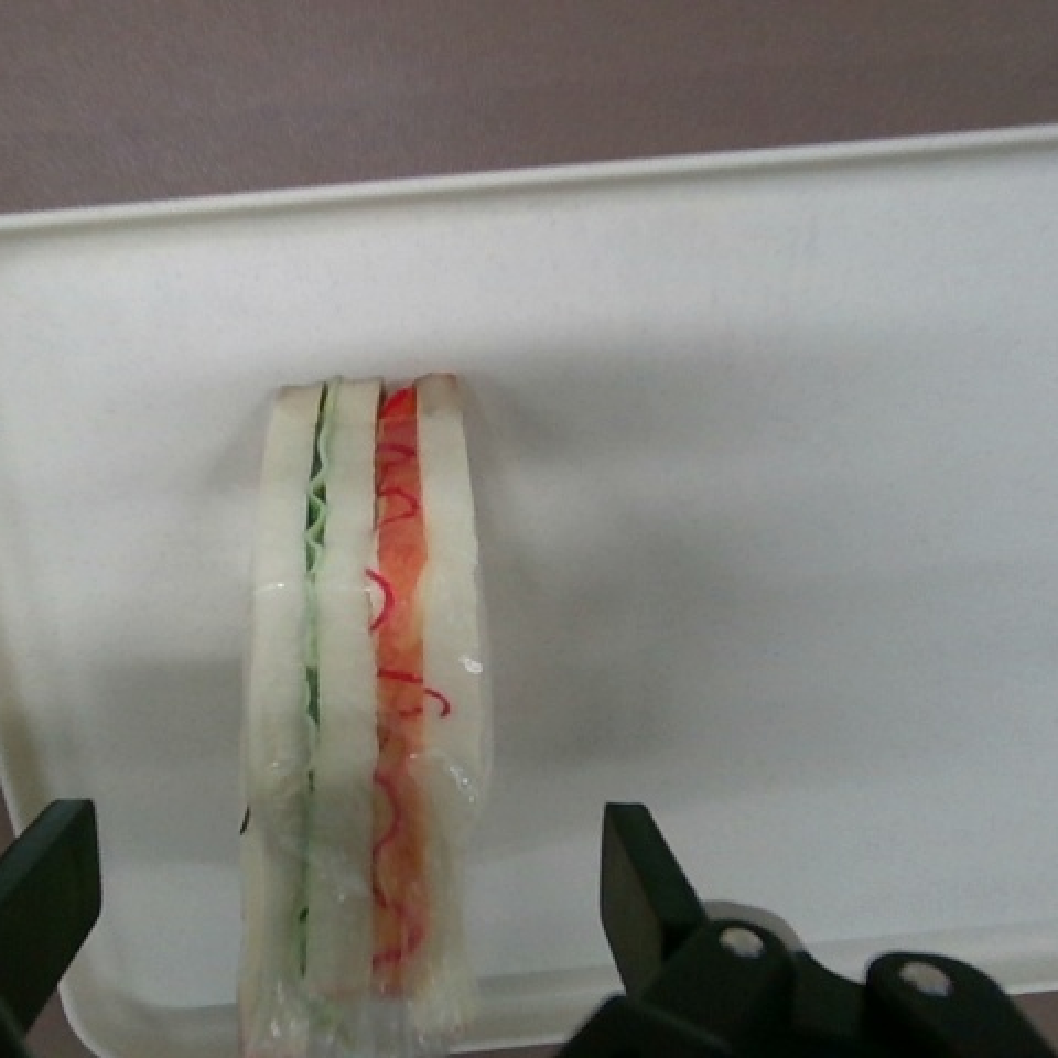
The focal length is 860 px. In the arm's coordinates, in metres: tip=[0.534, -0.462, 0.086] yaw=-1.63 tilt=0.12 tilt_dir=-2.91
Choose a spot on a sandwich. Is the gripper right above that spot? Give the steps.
Sandwich: pixel (369, 706)
Spot straight below the gripper: (356, 811)
Offset right in the image ~ 0.003 m
Offset up in the image ~ 0.014 m
Image right, in the arm's axes = (cos(yaw), sin(yaw)) = (cos(-1.63), sin(-1.63)) = (-0.059, -0.998)
Image up, in the arm's axes = (-sin(yaw), cos(yaw)) = (0.998, -0.059)
Move = offset right * image right + offset up * image up = 0.003 * (-0.059, -0.998) + 0.014 * (0.998, -0.059) = (0.014, -0.004) m
Goal = tip + move = (0.534, -0.462) + (0.014, -0.004) = (0.548, -0.466) m
Distance to move = sqrt(0.014**2 + (-0.004)**2) = 0.015 m
Lined up (within 0.02 m)? 0.015 < 0.02, so yes
